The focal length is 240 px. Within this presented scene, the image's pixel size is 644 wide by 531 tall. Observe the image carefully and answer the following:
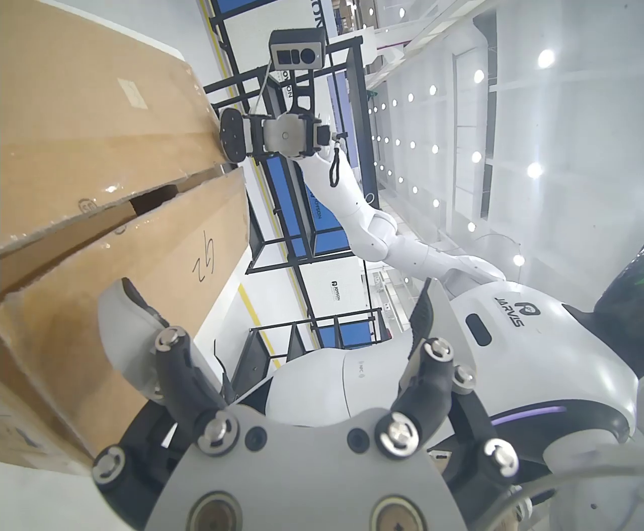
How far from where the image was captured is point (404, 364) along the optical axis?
1.512ft

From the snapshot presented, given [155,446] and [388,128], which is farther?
[388,128]

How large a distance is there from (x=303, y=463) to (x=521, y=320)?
44.7cm

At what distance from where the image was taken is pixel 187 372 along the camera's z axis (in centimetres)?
7.2

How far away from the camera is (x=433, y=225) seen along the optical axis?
5.250 m

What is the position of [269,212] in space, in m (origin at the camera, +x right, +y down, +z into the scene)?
(-0.516, -0.779, 3.293)

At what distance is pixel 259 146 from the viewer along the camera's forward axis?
1.026 ft

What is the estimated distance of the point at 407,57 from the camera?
14.026ft

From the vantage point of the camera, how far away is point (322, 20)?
2.341 metres

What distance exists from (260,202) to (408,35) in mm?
3926

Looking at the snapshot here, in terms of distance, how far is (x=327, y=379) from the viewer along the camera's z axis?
0.505 m

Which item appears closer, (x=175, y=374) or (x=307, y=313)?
(x=175, y=374)

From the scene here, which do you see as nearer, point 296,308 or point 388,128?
point 296,308

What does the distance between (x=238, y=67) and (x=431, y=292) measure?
334.9 cm

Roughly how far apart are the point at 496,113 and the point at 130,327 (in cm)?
499.2

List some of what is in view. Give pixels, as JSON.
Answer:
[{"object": "box", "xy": [101, 114]}]

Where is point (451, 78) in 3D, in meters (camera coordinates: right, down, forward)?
(2.456, -3.266, 3.880)

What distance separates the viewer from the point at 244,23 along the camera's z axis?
230.1 cm
